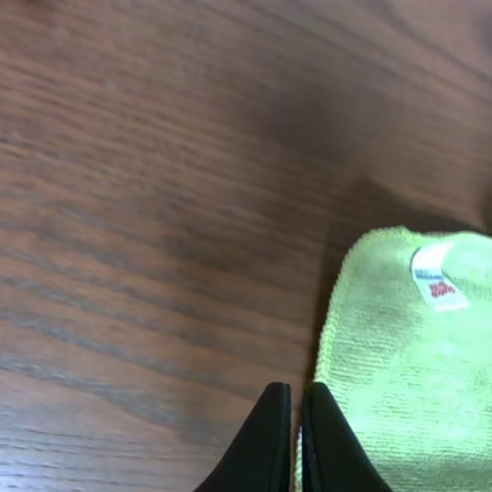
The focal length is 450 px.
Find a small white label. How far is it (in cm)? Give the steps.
Position in the image: (438, 278)
Edge pixels: (427, 246), (446, 309)
Span in pixels = sqrt((446 - 427)**2 + (309 - 246)**2) = 66 px
Actual span ~ 2.9 cm
Distance from the camera = focal length * actual span / span in pixels = 450 * 2.9 / 66 = 19.8 cm
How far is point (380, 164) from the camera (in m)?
0.23
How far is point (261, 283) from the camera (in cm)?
19.7
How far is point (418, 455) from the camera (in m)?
0.18
